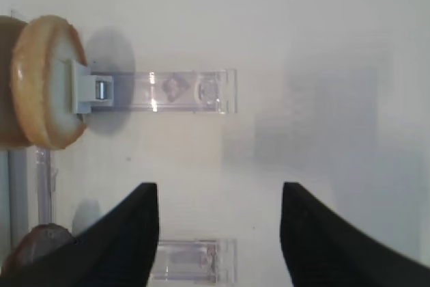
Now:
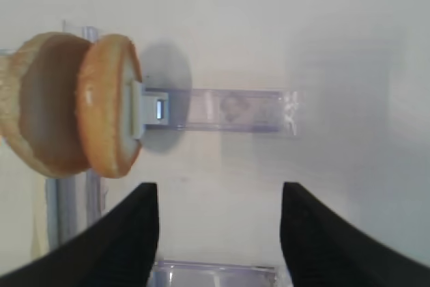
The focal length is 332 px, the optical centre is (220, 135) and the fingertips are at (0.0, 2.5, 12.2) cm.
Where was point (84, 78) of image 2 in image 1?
[17, 52]
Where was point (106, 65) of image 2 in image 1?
[36, 38]
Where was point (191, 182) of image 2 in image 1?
[137, 161]
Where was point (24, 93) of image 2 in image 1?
out of view
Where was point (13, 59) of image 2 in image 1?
out of view
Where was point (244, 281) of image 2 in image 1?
[187, 256]
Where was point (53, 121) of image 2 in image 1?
out of view
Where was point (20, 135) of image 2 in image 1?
out of view
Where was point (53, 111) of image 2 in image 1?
out of view
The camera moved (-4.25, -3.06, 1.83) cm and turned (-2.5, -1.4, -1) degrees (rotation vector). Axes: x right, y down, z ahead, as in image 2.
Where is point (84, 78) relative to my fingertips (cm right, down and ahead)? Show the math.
Same point in image 1: (17, 52)
Lens distortion: small
Corrected for the turn = (17, 52) rotated by (2.5, 1.4, 1) degrees = (27, 34)
Parallax in x = 27 − 84 = -57 px
Pixels from centre = 27 − 220 = -193 px
Depth = (focal length × move right − pixels from centre × move ahead) / parallax = (332 × (-4.25) − (-193) × 1.83) / (-57) = (-1411 − (-353.19)) / (-57) = -1057.81 / (-57) = 18.6 cm
Right of the camera ≈ -7.5 cm
Down from the camera ≈ -3.1 cm
Offset = (right, down, depth) − fingertips = (-7.5, -3.1, 18.6) − (0.0, 2.5, 12.2) = (-7.5, -5.6, 6.4) cm
Between the fingers? no
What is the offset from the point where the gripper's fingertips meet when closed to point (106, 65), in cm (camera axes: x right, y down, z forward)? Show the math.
Same point in image 1: (36, 38)
Lens distortion: small
Corrected for the turn = (36, 38) rotated by (2.5, 1.4, 1) degrees = (46, 20)
Parallax in x = 46 − 106 = -60 px
Pixels from centre = 46 − 220 = -174 px
Depth = (focal length × move right − pixels from centre × move ahead) / parallax = (332 × (-4.25) − (-174) × 1.83) / (-60) = (-1411 − (-318.42)) / (-60) = -1092.58 / (-60) = 18.2 cm
Right of the camera = (x − centre x) × depth / focal length = (106 − 220) × 18.2 / 332 = -6.2 cm
Down from the camera = (y − centre y) × depth / focal length = (65 − 135) × 18.2 / 332 = -3.8 cm
Offset = (right, down, depth) − fingertips = (-6.2, -3.8, 18.2) − (0.0, 2.5, 12.2) = (-6.2, -6.3, 6.0) cm
Between the fingers? no
